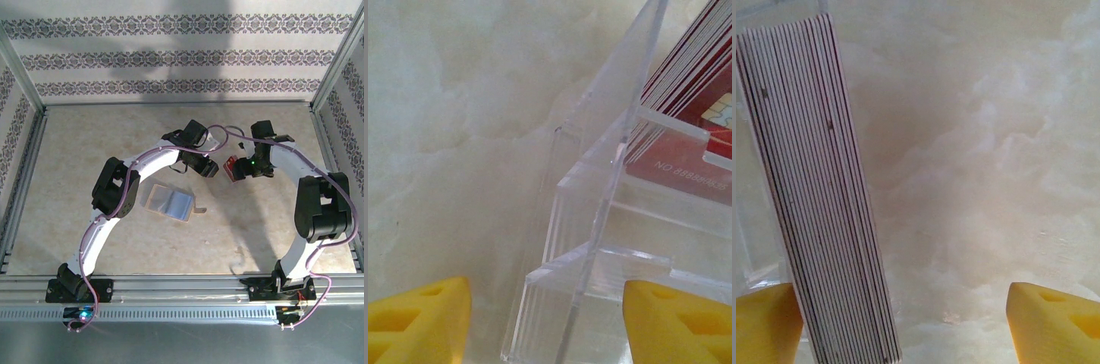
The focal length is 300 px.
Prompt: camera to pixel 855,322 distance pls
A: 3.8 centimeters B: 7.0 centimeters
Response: B

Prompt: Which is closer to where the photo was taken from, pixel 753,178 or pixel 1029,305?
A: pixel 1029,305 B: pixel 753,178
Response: A

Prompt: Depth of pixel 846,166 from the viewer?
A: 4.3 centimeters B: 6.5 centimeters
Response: B

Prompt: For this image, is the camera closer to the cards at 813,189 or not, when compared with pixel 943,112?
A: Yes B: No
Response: A

